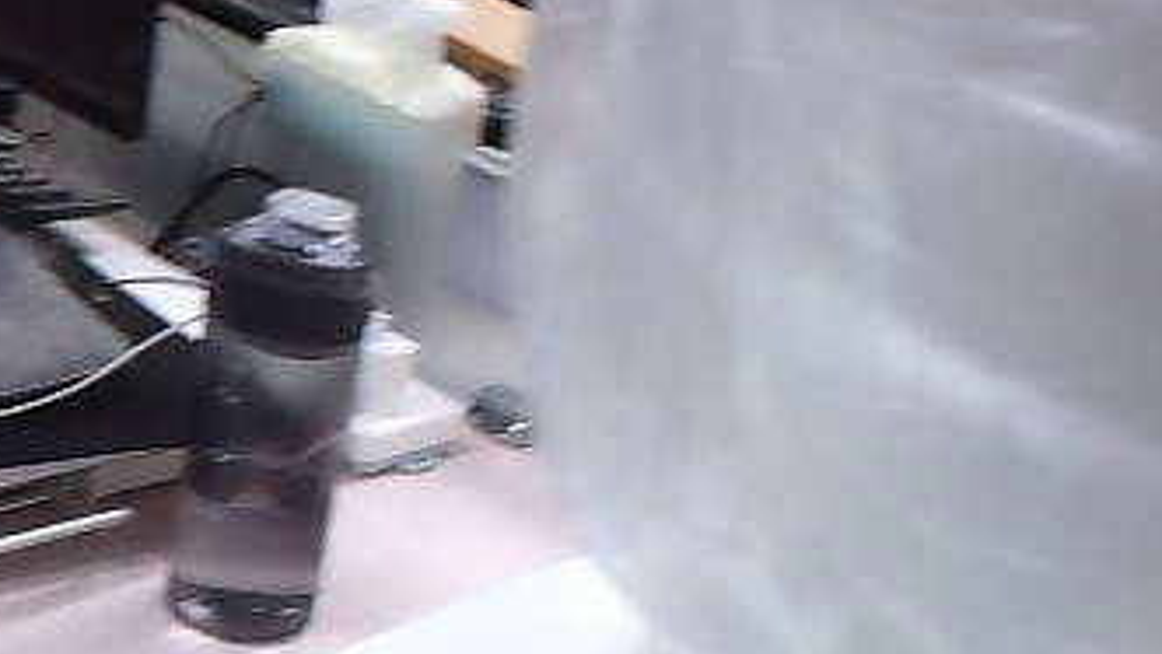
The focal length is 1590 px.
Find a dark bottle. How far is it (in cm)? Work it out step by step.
Location: (288, 313)
Edge pixels: (238, 641), (305, 195)
Span in the image = √((305 - 238)² + (641 - 195)²) = 451 px
Real span ≈ 21.2 cm
Distance from the camera = focal length · real span / span in the image = 1590 · 21.2 / 451 = 74.7 cm
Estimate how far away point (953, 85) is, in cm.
20.4
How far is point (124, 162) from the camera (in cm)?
107.3
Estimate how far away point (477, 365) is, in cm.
106.6
